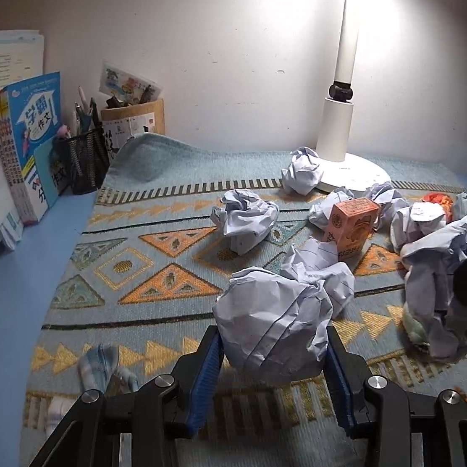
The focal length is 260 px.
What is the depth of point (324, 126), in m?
0.348
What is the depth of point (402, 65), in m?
0.327
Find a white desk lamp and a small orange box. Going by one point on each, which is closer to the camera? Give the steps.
White desk lamp: pixel (352, 171), depth ≈ 35.2 cm
Small orange box: pixel (350, 225), depth ≈ 19.6 cm
Comparison: 19.6 < 35.2
Closer to the camera: small orange box
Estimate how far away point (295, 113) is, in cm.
38.2
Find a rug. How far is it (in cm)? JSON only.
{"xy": [271, 460], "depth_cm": 11.2}
